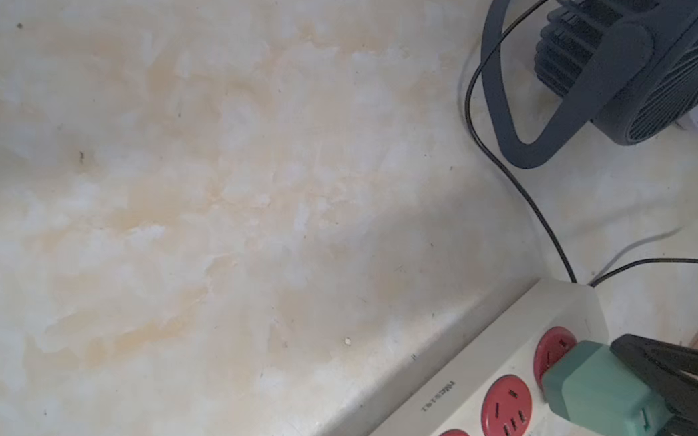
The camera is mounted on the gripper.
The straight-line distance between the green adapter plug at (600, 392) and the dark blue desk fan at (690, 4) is 0.166 meters.
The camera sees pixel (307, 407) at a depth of 0.230 meters.
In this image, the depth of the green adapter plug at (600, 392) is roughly 0.247 meters.
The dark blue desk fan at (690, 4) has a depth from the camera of 0.216 meters.
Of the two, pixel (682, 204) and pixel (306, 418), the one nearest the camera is pixel (306, 418).
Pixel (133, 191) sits 0.185 meters from the camera.
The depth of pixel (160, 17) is 0.193 meters.
